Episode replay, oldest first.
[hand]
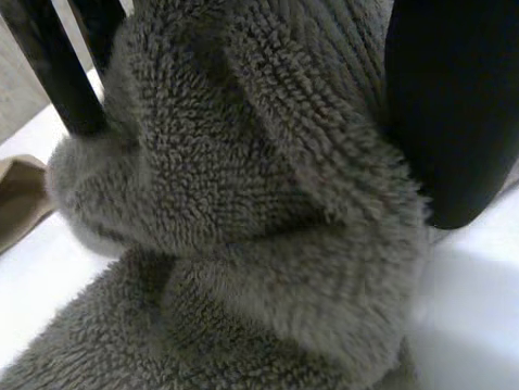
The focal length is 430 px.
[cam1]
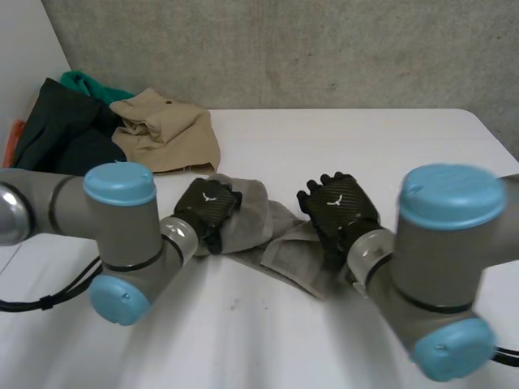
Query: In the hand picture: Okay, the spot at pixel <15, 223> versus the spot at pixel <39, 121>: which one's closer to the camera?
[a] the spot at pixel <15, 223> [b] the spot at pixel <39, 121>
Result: a
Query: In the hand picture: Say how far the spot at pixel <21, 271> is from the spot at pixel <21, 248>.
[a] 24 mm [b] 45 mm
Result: a
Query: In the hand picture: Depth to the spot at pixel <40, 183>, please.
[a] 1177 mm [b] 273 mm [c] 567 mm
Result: b
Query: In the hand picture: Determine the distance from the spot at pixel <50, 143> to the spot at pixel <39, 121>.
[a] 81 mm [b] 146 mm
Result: b
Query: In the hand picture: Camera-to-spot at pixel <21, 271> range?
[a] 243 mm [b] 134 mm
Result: a
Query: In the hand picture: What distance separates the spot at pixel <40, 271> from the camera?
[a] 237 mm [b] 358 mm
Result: a
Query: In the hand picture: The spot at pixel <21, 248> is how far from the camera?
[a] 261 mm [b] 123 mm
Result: a
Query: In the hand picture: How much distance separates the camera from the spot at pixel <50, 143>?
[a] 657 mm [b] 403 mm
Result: b
